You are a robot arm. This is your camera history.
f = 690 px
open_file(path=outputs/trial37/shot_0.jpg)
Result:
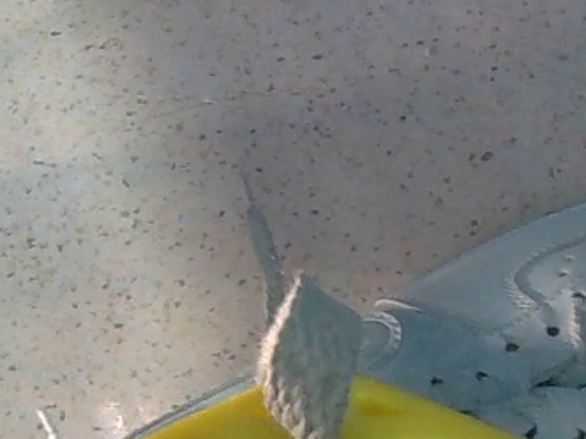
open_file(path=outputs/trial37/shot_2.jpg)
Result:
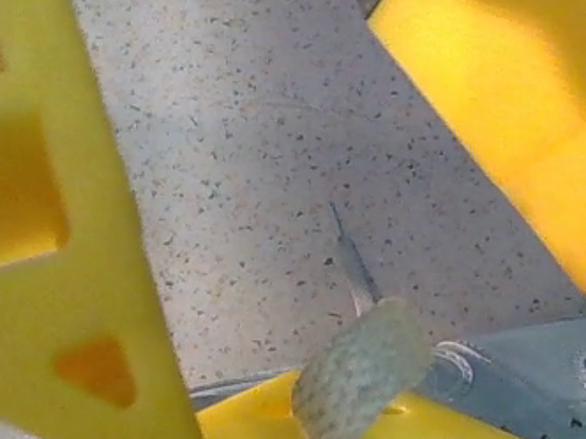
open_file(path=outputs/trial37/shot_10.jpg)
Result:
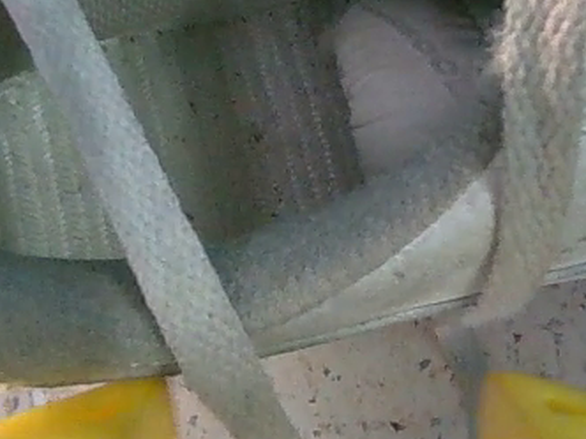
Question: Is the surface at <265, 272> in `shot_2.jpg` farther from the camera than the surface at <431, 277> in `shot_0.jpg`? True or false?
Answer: true

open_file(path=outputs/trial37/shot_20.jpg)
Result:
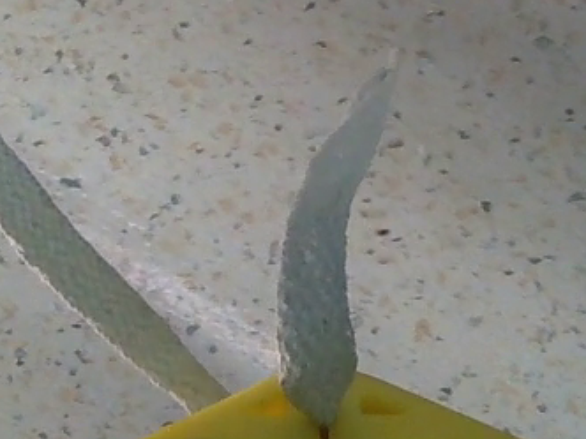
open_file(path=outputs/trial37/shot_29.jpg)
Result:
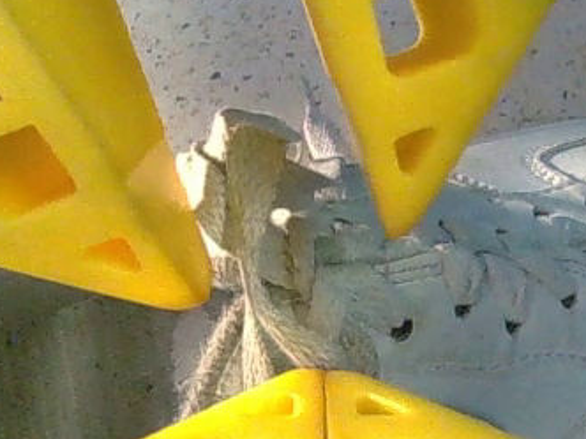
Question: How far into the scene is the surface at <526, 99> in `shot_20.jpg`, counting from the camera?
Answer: 15.5 centimeters

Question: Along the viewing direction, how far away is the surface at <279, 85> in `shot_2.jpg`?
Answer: 36.2 centimeters

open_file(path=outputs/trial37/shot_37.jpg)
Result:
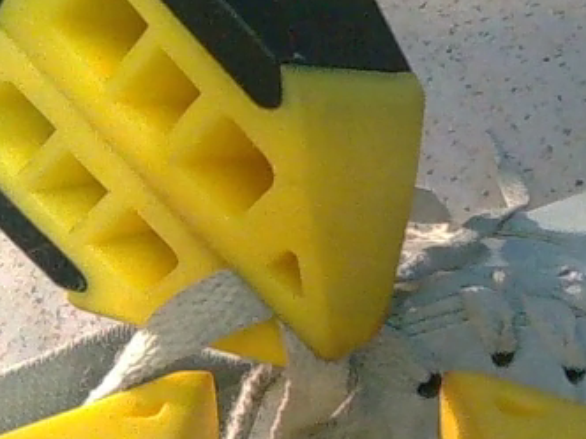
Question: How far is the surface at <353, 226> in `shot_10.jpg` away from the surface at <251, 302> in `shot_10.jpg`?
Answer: 1.5 centimeters

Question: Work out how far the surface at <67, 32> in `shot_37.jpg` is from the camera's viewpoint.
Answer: 8.4 centimeters

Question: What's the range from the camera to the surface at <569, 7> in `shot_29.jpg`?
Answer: 25.3 centimeters

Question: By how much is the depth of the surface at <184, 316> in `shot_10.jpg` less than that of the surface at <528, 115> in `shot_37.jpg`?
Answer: 16.5 centimeters

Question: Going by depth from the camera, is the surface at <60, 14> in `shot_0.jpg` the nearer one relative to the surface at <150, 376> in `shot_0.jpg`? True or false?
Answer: false

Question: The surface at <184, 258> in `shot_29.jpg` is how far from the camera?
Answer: 8.8 centimeters

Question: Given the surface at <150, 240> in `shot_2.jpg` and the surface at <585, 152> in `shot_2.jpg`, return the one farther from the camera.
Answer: the surface at <150, 240> in `shot_2.jpg`

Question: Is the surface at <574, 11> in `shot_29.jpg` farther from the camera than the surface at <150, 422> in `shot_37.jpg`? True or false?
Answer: true

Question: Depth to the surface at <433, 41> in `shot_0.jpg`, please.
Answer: 31.1 centimeters

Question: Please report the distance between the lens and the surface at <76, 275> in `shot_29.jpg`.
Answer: 8.2 centimeters

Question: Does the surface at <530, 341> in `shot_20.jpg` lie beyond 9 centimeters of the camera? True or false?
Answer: true

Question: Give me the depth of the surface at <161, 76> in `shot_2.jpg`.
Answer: 37.4 centimeters

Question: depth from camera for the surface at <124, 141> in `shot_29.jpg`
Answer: 8.2 centimeters

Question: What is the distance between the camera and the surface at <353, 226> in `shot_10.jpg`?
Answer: 8.4 centimeters

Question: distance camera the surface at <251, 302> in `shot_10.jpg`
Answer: 8.3 centimeters

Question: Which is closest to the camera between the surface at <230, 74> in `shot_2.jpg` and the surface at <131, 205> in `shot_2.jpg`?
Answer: the surface at <131, 205> in `shot_2.jpg`

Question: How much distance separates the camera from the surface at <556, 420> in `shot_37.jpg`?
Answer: 7.6 centimeters

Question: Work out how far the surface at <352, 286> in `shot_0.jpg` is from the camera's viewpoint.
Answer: 29.3 centimeters

